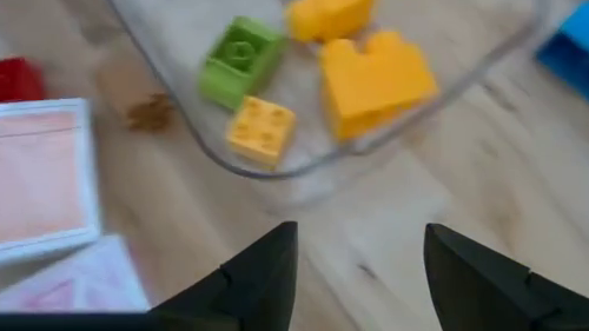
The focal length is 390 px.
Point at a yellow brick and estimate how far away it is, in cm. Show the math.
Location: (262, 125)
Endpoints: (234, 119), (289, 142)
Apparent span = sqrt((289 - 234)^2 + (142 - 119)^2) = 60 px
True span: about 3.6 cm
Depth = focal length * true span / apparent span = 390 * 3.6 / 60 = 23.4 cm
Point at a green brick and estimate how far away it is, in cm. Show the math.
Location: (240, 63)
Endpoints: (219, 103), (262, 24)
Apparent span = sqrt((262 - 219)^2 + (103 - 24)^2) = 90 px
True span: about 5.8 cm
Depth = focal length * true span / apparent span = 390 * 5.8 / 90 = 25.1 cm
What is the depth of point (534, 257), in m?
0.239
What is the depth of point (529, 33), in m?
0.297
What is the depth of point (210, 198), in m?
0.237
